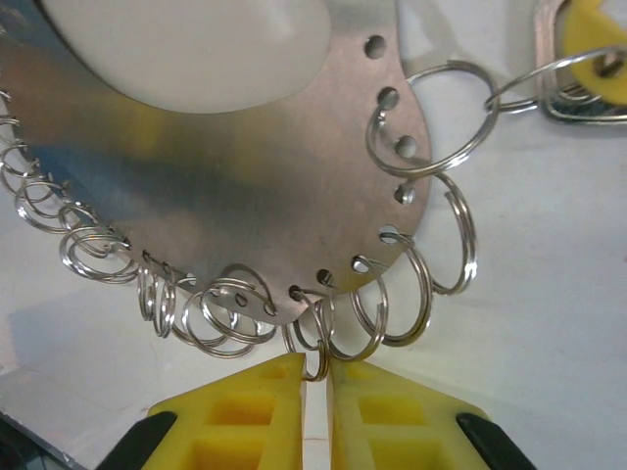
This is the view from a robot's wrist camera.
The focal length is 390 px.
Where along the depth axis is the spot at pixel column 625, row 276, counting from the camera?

Approximately 6.2 cm.

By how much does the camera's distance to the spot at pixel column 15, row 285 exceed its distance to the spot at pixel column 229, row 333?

Looks like 9.5 cm.

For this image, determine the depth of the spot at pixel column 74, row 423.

Approximately 20.8 cm.

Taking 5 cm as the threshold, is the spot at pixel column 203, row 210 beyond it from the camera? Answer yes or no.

Yes.

